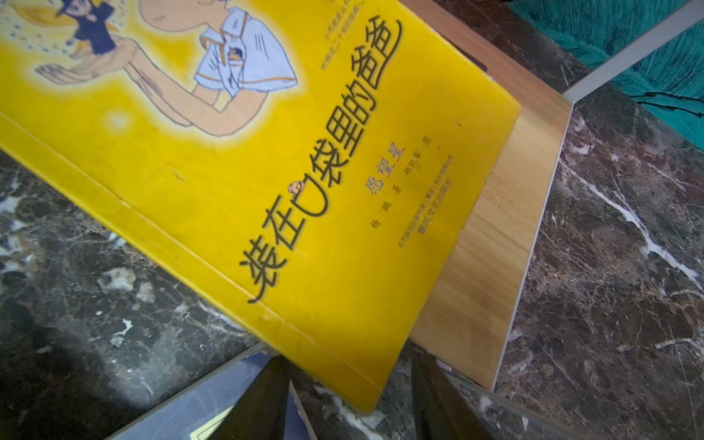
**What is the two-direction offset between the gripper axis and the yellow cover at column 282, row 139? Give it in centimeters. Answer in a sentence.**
Translate 2.5 cm left and 7.3 cm up.

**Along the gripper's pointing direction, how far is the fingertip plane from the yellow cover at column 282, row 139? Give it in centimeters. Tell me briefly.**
Roughly 4.1 cm ahead of the tips.

